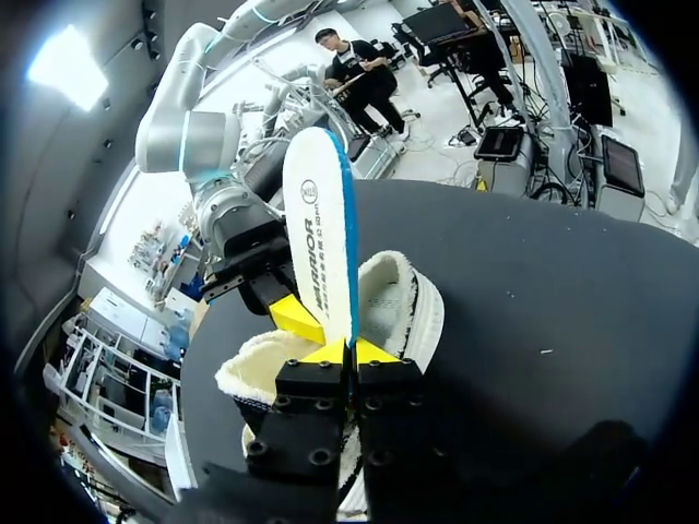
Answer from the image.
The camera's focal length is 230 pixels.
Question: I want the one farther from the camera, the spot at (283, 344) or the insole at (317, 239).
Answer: The spot at (283, 344).

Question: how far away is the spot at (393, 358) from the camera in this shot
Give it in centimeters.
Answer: About 9.0 centimeters.

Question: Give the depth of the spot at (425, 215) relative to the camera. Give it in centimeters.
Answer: About 23.9 centimeters.

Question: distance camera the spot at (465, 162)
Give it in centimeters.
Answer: About 134.4 centimeters.

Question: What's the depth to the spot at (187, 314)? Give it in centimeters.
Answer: About 269.6 centimeters.

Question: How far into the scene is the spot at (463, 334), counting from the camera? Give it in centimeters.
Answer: About 15.0 centimeters.

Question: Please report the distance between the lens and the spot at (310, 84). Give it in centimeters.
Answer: About 133.2 centimeters.

